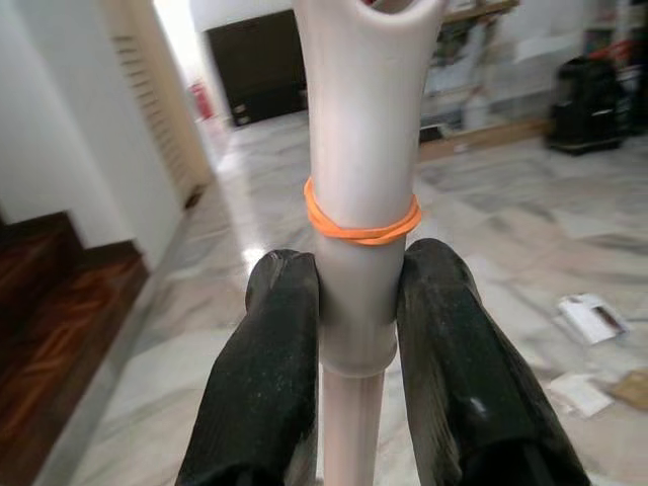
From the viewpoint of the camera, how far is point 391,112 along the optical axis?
6.9 centimetres

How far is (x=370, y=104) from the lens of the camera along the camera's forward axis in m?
0.068

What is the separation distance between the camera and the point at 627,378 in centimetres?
90.5

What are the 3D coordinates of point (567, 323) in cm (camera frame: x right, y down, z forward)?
(62.4, 20.9, 107.1)

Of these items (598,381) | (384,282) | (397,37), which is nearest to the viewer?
(397,37)

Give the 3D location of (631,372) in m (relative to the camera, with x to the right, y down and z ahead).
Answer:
(0.675, 0.287, 0.916)

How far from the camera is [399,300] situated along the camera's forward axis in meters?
0.092

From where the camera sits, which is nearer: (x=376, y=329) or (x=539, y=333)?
(x=376, y=329)

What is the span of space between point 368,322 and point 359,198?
0.032m

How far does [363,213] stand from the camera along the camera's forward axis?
0.076m

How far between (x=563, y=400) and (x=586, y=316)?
0.811 ft

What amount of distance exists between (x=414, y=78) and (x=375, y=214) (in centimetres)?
2.4

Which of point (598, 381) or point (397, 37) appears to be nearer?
point (397, 37)

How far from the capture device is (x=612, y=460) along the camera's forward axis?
2.621 feet

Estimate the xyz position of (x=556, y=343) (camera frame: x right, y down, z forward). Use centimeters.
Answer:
(56.7, 25.0, 102.1)

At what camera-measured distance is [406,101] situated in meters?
0.070

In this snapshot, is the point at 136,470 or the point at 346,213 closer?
the point at 346,213

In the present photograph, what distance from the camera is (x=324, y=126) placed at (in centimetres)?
7.2

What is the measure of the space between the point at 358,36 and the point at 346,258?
0.131ft

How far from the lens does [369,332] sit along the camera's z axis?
0.311 ft

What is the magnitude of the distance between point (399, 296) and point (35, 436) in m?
1.129

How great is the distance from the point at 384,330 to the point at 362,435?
46 millimetres

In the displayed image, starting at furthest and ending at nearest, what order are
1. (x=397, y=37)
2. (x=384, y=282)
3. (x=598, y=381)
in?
(x=598, y=381) → (x=384, y=282) → (x=397, y=37)
